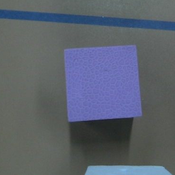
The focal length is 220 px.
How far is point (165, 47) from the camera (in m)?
0.243
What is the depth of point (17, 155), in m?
0.234
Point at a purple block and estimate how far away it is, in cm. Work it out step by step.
Pixel: (102, 83)
Edges: (65, 85), (139, 80)
Size in pixels = √((139 − 65)² + (85 − 80)²) = 74 px
True size ≈ 6.0 cm
Distance from the camera = focal length × true size ÷ size in pixels = 220 × 6.0 ÷ 74 = 17.8 cm
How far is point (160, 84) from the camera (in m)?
0.241
